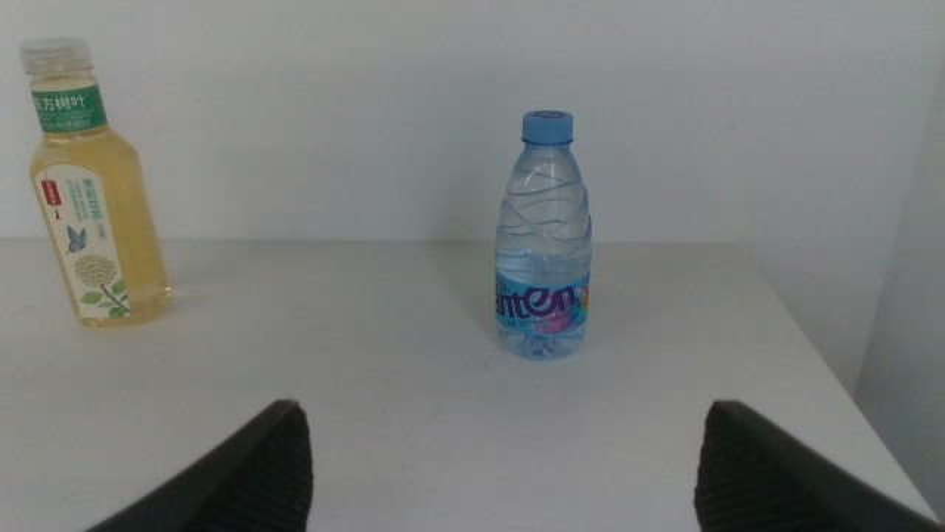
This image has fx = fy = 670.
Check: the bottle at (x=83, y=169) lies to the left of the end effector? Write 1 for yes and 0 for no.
1
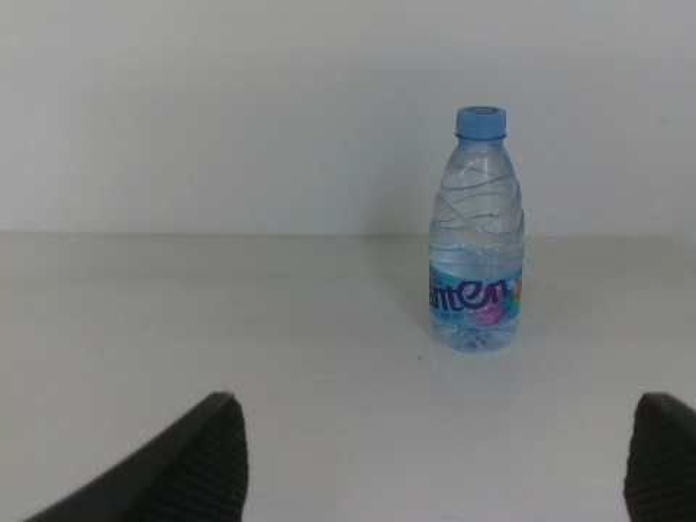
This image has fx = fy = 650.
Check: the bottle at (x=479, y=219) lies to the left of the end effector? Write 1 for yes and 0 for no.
0
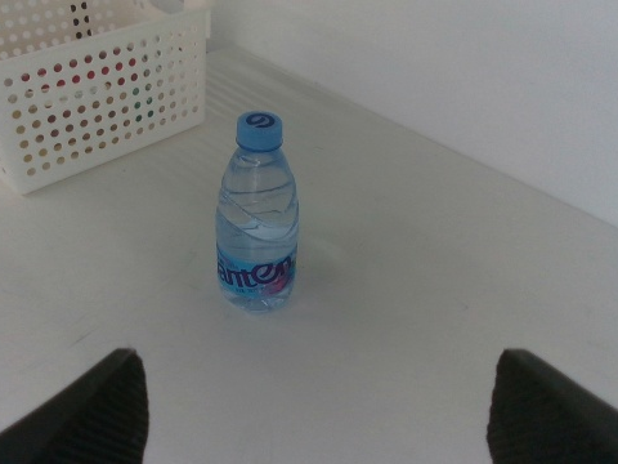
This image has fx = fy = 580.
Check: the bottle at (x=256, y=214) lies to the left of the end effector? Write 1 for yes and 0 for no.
1
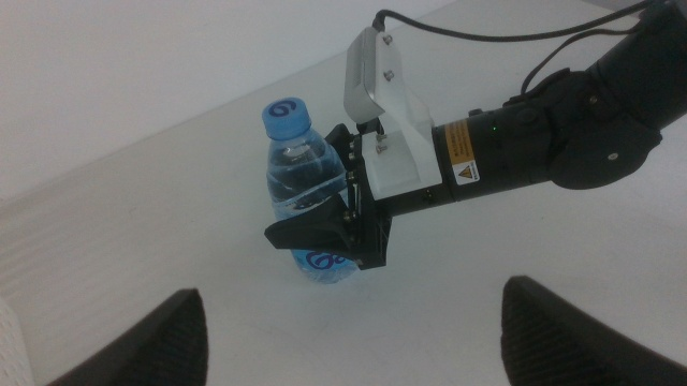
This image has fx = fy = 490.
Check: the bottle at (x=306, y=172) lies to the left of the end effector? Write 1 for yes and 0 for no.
1
